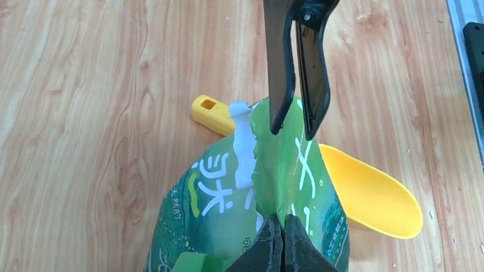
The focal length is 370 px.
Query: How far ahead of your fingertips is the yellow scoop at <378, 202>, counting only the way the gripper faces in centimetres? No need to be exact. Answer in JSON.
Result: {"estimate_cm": 10}
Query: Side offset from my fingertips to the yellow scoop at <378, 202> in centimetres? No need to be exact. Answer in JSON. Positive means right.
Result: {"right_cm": 8}
